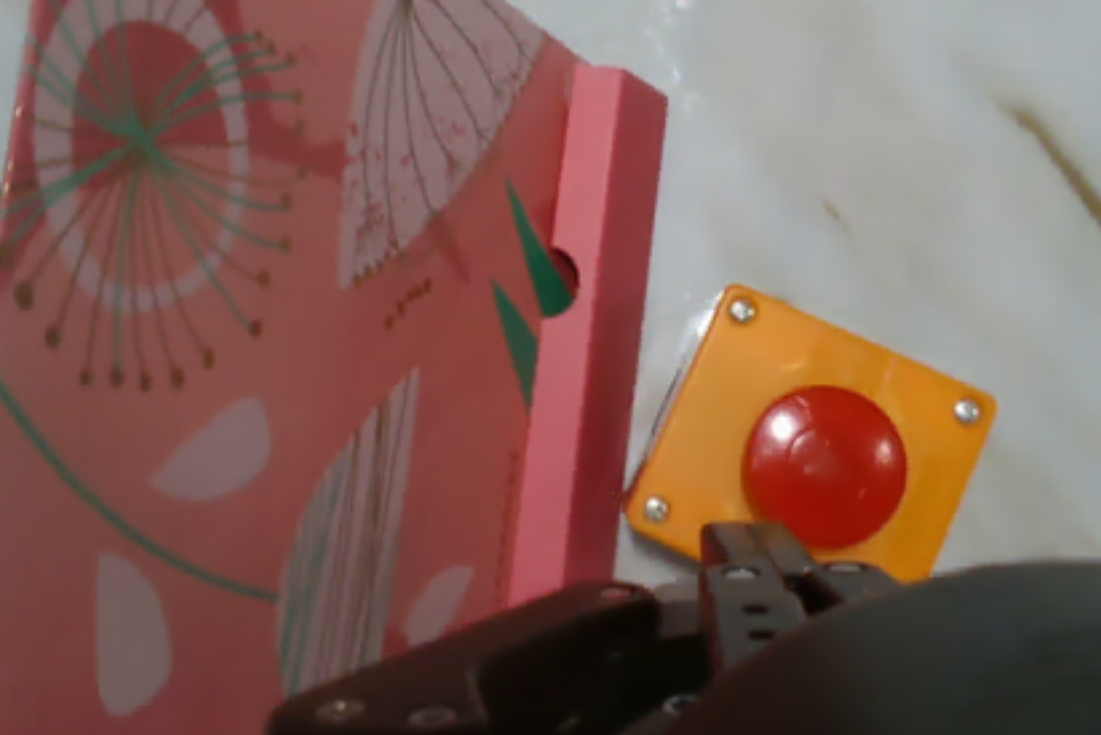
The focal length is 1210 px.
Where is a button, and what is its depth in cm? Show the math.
Location: (827, 453)
Edges: (760, 422), (895, 509)
Size in pixels = sqrt((895 - 760)**2 + (509 - 422)**2) = 161 px
True size ~ 3.9 cm
Depth = focal length * true size / size in pixels = 1210 * 3.9 / 161 = 29.3 cm
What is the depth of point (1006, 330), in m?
0.387
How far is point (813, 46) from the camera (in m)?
0.399
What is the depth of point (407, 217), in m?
0.299
